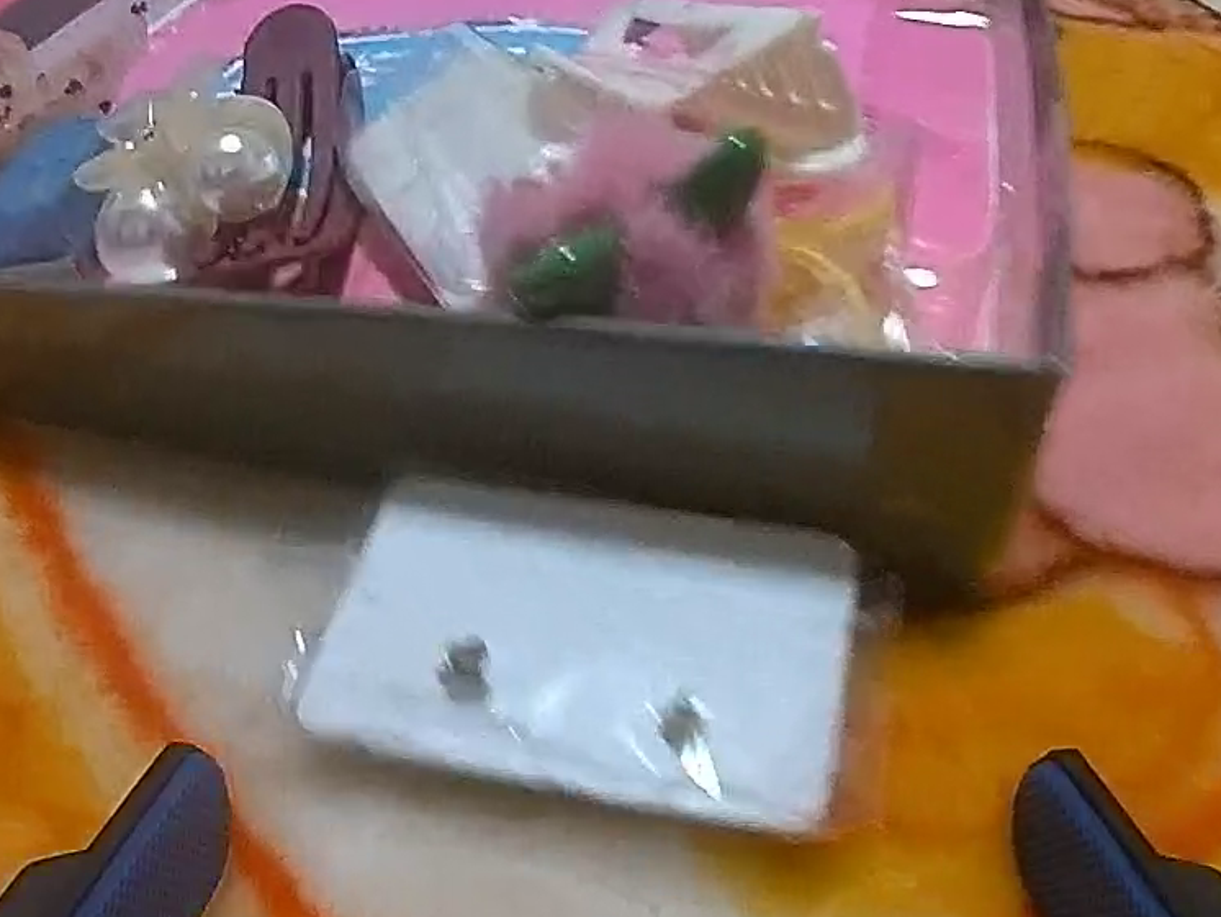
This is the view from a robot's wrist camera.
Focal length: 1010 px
> is there a white earring card here
True or false?
true
